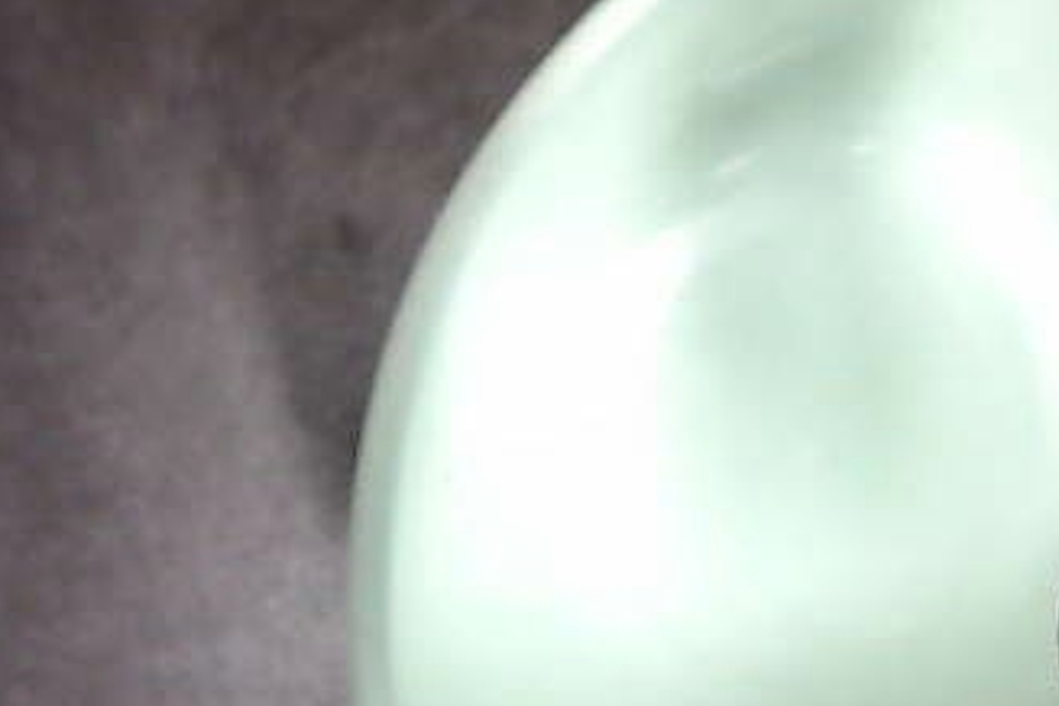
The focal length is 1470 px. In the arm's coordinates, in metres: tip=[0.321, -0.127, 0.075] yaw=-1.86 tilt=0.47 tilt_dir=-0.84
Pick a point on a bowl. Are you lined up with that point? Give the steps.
Bowl: at (992, 448)
Where the gripper would land: (471, 555)
Error right in the image ≈ 0.073 m
Error up in the image ≈ 0.007 m
Image right, in the arm's axes = (cos(yaw), sin(yaw)) = (cos(-1.86), sin(-1.86)) = (-0.285, -0.958)
Image up, in the arm's axes = (-sin(yaw), cos(yaw)) = (0.958, -0.285)
Move = error right × image right + error up × image up = 0.073 × (-0.285, -0.958) + 0.007 × (0.958, -0.285) = (-0.014, -0.072) m
Target = tip + move = (0.321, -0.127) + (-0.014, -0.072) = (0.307, -0.199) m
Length of the move = √((-0.014)² + (-0.072)²) = 0.073 m
Lined up (within 0.02 m)? 0.073 ≥ 0.02, so no
